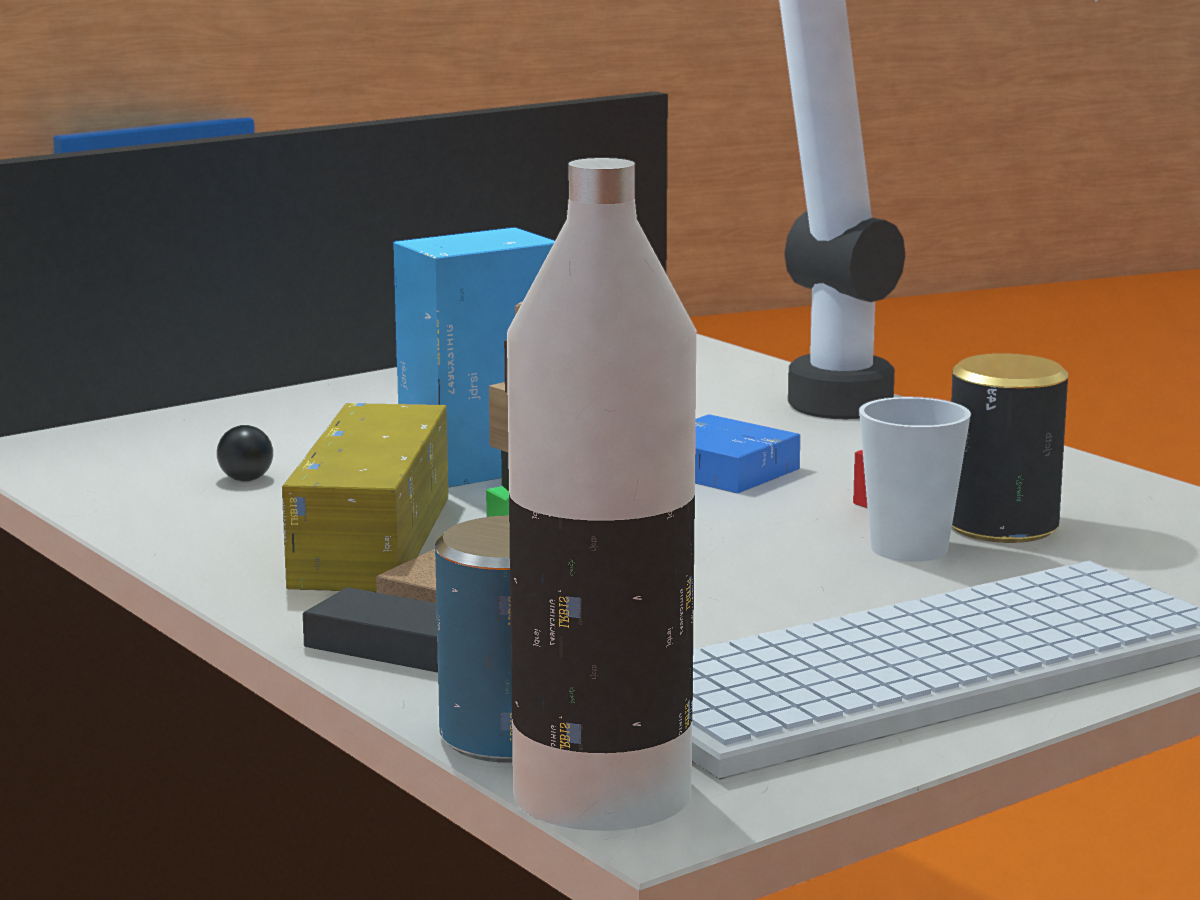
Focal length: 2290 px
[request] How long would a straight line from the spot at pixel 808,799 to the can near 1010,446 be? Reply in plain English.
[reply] They're about 0.4 meters apart.
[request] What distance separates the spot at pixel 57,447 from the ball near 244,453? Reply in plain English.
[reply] I get 0.2 meters.
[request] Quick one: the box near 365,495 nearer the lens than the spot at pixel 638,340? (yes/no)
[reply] no
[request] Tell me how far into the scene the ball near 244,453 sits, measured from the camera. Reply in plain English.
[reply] Close to 1.6 meters.
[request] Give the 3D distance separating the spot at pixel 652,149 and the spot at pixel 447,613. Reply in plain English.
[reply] About 1.0 meters apart.
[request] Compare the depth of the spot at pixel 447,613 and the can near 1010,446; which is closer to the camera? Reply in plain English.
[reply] the spot at pixel 447,613
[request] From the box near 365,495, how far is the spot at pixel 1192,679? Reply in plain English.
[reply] I get 0.5 meters.
